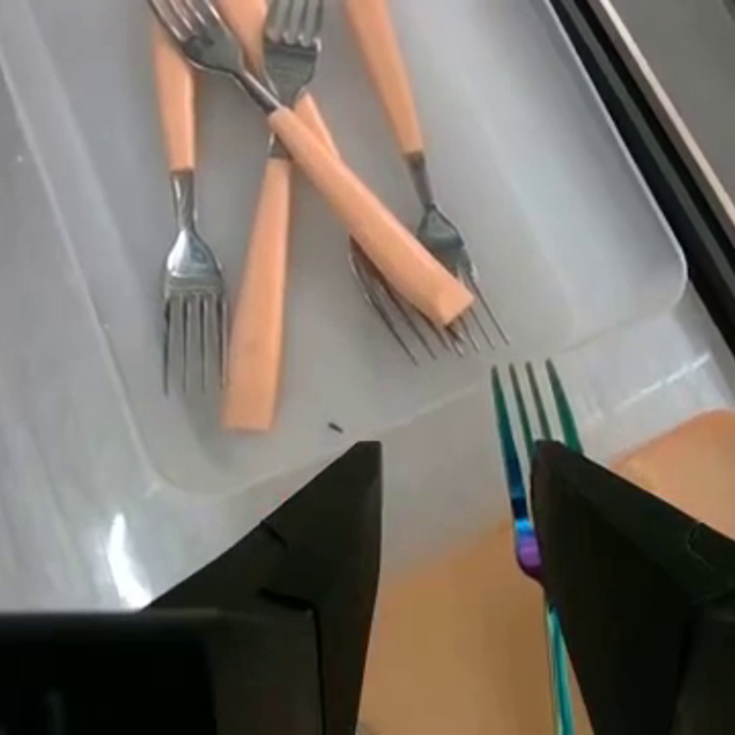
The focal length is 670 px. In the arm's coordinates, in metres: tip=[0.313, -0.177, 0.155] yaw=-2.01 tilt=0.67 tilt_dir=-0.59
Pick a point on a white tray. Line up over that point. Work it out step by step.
White tray: at (546, 201)
Going straight down, the gripper lands at: (388, 533)
Offset right in the picture ≈ 0.066 m
Offset up in the picture ≈ 0.140 m
Picture right, in the arm's axes = (cos(yaw), sin(yaw)) = (cos(-2.01), sin(-2.01)) = (-0.425, -0.905)
Picture up, in the arm's axes = (-sin(yaw), cos(yaw)) = (0.905, -0.425)
Move = offset right × picture right + offset up × picture up = 0.066 × (-0.425, -0.905) + 0.140 × (0.905, -0.425) = (0.099, -0.119) m
Target = tip + move = (0.313, -0.177) + (0.099, -0.119) = (0.412, -0.296) m
Length of the move = √(0.099² + (-0.119)²) = 0.155 m
Lined up already (within 0.02 m)? 0.155 ≥ 0.02, so no
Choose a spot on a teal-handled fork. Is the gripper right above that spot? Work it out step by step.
Teal-handled fork: at (564, 415)
Going straight down, the gripper lands at: (388, 533)
Offset right in the picture ≈ 0.047 m
Offset up in the picture ≈ 0.032 m
Picture right, in the arm's axes = (cos(yaw), sin(yaw)) = (cos(-2.01), sin(-2.01)) = (-0.425, -0.905)
Picture up, in the arm's axes = (-sin(yaw), cos(yaw)) = (0.905, -0.425)
Move = offset right × picture right + offset up × picture up = 0.047 × (-0.425, -0.905) + 0.032 × (0.905, -0.425) = (0.009, -0.056) m
Target = tip + move = (0.313, -0.177) + (0.009, -0.056) = (0.322, -0.233) m
Length of the move = √(0.009² + (-0.056)²) = 0.057 m
Lined up (within 0.02 m)? 0.057 ≥ 0.02, so no
